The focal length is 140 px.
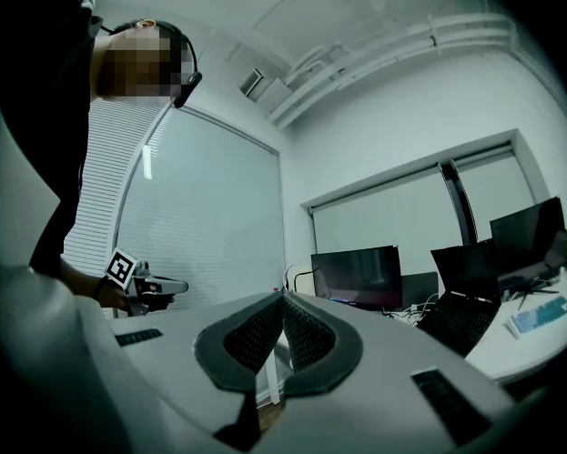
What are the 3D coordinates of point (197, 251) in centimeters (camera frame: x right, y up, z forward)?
(-50.7, -14.6, 72.6)

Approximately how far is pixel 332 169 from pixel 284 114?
1.009m

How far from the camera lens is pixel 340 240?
125.2 cm

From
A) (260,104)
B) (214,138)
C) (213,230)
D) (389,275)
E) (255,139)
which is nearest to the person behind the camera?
(389,275)

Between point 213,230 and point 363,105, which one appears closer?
point 213,230

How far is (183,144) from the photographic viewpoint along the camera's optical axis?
756 millimetres

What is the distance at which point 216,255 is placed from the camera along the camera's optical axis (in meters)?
0.800

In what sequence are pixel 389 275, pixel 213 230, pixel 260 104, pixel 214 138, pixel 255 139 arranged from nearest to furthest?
pixel 389 275 → pixel 213 230 → pixel 214 138 → pixel 255 139 → pixel 260 104

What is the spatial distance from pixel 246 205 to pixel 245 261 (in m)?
0.425

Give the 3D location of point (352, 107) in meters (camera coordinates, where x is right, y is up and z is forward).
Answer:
(0.744, 1.281, 1.102)

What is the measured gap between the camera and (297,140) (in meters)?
1.672

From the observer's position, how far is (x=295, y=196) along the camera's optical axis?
145.5 cm

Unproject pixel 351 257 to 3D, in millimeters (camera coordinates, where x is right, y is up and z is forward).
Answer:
(442, -202, 829)

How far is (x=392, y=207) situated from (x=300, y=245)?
2.910ft

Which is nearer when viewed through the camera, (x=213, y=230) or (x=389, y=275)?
(x=389, y=275)

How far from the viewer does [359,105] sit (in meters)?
1.046

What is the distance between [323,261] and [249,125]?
4.877 ft

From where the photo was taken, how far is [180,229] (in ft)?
2.250

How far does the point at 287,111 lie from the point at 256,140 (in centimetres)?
68.6

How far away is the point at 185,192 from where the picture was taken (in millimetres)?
735

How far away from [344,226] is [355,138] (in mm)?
849

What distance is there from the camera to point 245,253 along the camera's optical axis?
0.944 meters
